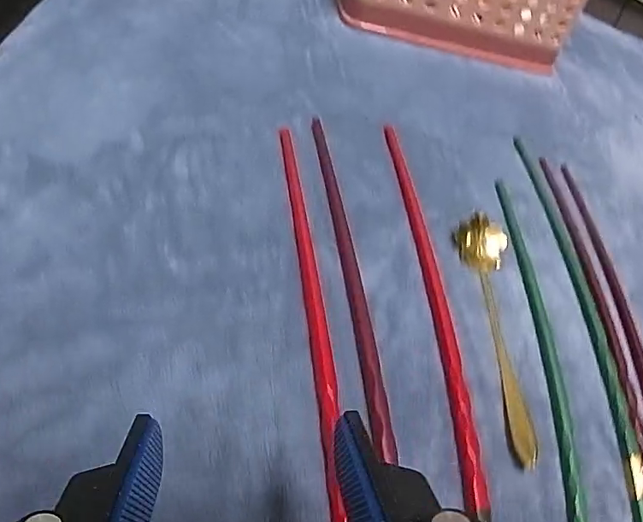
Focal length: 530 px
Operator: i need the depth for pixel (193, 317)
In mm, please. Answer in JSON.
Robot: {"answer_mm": 197}
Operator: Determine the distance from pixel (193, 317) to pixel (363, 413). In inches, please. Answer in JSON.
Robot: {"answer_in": 2.9}
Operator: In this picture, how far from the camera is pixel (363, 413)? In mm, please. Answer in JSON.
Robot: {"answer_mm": 190}
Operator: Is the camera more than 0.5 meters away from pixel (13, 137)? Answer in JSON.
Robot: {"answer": false}
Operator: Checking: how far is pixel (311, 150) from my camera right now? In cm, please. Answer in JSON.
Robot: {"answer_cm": 26.6}
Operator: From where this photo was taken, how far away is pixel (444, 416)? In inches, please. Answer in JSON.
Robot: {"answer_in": 7.7}
